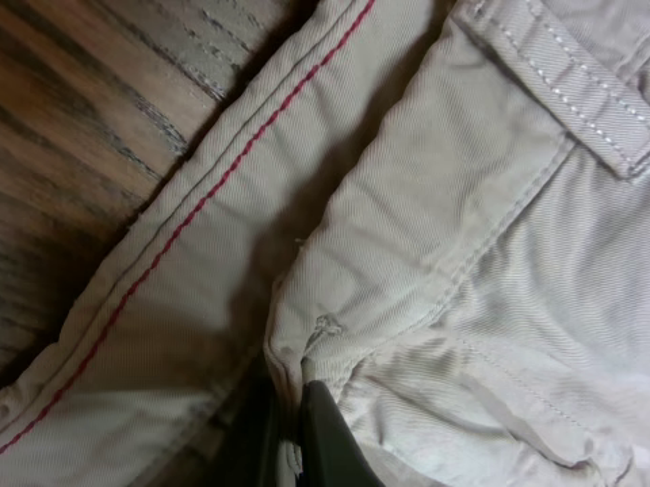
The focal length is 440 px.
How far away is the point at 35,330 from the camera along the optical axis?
0.268 feet

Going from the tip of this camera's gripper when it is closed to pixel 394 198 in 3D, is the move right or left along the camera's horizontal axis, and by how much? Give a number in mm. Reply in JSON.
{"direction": "right", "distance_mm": 26}

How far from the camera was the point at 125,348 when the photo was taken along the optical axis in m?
0.09

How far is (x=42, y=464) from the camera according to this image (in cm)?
9.2

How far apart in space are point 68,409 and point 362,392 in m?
0.08

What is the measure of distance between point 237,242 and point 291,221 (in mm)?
14

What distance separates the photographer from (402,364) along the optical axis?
134 mm

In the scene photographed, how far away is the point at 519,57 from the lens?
11.5cm

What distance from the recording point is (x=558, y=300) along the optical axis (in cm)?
14.9

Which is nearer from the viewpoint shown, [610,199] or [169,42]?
[169,42]

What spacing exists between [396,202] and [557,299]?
73mm

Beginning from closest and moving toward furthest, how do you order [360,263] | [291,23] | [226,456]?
1. [226,456]
2. [291,23]
3. [360,263]

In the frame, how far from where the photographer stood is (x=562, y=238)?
0.467ft

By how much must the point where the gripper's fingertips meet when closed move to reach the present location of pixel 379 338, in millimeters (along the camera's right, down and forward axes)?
(23, -7, 31)

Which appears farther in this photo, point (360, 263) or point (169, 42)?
point (360, 263)

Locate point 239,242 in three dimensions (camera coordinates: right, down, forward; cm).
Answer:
(-2.0, 0.0, 9.9)

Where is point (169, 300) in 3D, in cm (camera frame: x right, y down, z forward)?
(-3.4, 1.3, 9.5)

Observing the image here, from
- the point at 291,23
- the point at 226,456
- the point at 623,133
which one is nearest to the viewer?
the point at 226,456

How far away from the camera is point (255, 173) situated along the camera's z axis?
0.310ft

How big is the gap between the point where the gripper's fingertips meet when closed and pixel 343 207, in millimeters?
47

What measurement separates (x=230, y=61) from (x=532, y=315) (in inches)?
4.79

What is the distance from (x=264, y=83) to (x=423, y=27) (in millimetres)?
42

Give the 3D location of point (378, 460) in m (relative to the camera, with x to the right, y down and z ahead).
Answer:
(0.016, 0.066, 0.134)

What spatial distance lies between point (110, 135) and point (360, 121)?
56mm

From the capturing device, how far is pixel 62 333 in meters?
0.08

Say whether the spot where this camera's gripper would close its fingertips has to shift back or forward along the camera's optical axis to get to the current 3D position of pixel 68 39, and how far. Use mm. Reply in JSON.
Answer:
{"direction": "back", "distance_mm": 28}

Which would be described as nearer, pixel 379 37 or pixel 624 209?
pixel 379 37
